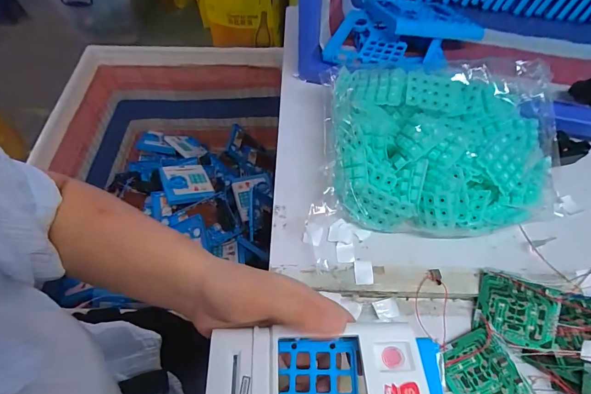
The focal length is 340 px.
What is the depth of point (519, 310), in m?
0.357
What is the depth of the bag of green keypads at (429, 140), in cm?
42.9
